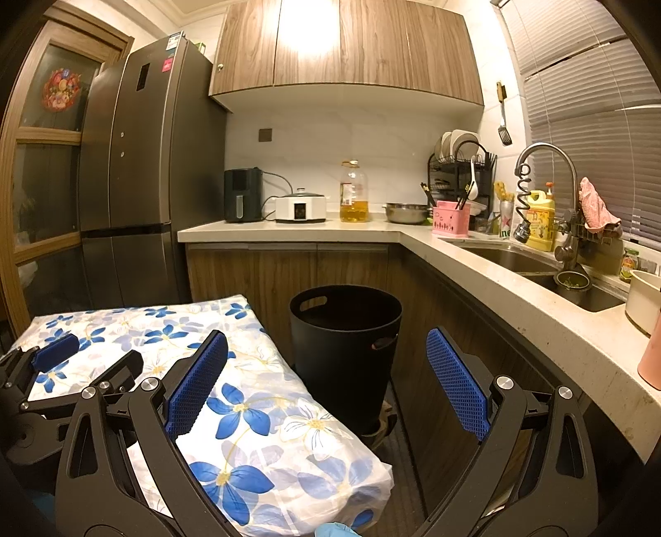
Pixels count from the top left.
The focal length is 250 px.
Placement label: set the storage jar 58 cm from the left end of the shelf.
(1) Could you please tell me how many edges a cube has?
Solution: A cube has twelve edges.
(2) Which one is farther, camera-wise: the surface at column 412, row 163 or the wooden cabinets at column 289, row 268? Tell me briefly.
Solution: The surface at column 412, row 163 lies farther out.
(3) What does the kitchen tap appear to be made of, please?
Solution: The tap appears to be made of shiny metal.
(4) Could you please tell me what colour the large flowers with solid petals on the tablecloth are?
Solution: The large flowers with solid petals are blue.
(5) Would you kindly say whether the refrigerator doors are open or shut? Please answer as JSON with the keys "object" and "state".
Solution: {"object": "refrigerator doors", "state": "shut"}
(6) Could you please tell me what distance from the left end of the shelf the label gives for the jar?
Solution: 58 cm
